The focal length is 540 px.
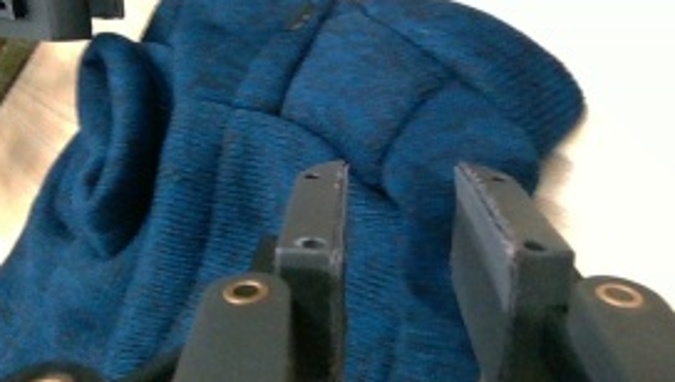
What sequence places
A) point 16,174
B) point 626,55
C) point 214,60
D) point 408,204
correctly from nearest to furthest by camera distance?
point 408,204 < point 626,55 < point 214,60 < point 16,174

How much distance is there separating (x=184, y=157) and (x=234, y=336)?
10.3 cm

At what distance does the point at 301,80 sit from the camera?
0.153 metres

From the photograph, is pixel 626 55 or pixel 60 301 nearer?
pixel 626 55

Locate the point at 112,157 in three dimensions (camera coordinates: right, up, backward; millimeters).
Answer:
(-71, 11, -172)

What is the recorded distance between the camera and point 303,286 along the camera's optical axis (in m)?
0.073

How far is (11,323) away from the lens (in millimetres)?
218

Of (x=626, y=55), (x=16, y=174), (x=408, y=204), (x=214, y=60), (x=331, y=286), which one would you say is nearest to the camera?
(x=331, y=286)

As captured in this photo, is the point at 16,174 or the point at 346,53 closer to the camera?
the point at 346,53

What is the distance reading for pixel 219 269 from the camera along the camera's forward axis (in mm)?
151

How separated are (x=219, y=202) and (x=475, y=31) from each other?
0.274 feet

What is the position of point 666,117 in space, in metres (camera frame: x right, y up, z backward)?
(0.075, 0.017, -0.120)

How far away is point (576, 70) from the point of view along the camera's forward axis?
0.442 feet

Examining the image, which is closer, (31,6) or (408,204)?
(408,204)

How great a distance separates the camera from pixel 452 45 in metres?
0.132

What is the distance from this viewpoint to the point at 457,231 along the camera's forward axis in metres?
0.096

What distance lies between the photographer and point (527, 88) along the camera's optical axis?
0.413 ft

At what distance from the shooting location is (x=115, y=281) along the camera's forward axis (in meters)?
0.178

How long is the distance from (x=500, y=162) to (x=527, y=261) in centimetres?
3.6

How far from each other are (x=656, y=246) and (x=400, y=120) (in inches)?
2.45

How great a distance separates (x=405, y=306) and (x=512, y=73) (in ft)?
0.205

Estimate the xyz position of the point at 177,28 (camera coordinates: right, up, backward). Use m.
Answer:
(-0.056, 0.057, -0.187)

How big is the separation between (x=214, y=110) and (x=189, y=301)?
0.056m
